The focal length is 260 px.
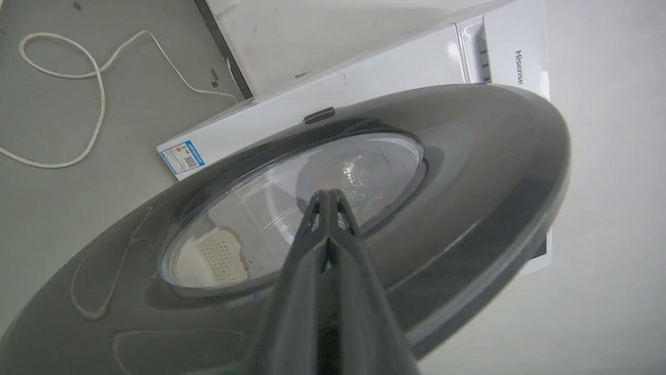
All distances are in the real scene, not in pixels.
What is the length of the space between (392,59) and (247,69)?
2.233 ft

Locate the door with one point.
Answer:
(468, 171)

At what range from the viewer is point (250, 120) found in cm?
60.2

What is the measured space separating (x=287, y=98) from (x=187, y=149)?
0.30m

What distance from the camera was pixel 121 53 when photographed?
2.040 feet

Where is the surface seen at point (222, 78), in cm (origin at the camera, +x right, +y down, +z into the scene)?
(-41.0, -39.0, 95.0)

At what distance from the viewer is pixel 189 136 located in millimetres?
638

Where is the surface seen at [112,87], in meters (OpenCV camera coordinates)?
(-0.524, -0.227, 0.585)

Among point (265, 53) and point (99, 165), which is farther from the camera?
point (265, 53)

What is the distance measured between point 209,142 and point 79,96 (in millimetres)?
277

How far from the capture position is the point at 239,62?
1.01 m

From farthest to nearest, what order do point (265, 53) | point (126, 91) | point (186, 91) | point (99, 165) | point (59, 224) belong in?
point (265, 53) → point (186, 91) → point (126, 91) → point (99, 165) → point (59, 224)

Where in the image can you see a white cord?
(103, 103)

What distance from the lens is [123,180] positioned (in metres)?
0.57

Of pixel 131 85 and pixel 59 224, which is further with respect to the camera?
pixel 131 85

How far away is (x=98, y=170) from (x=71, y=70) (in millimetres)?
226

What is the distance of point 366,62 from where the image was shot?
52.9 centimetres

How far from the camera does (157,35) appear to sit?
733mm

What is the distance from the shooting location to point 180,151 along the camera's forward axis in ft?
2.15
